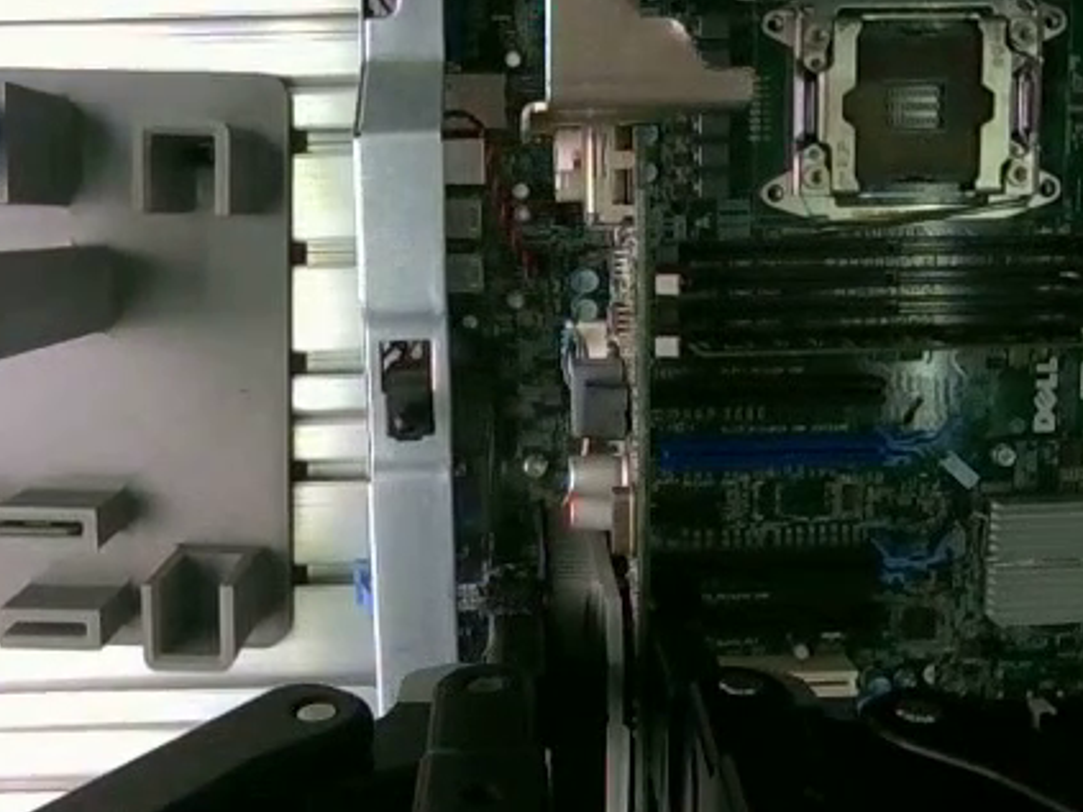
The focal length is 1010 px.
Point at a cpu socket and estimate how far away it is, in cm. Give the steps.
Pixel: (915, 83)
Endpoints: (789, 106), (1038, 106)
Size in pixels = 1038 - 789 = 249 px
Actual size ≈ 8.4 cm
Distance = focal length * actual size / size in pixels = 1010 * 8.4 / 249 = 34.1 cm
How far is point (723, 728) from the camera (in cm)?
10.1
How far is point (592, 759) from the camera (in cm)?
13.5
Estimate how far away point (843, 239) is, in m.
0.341
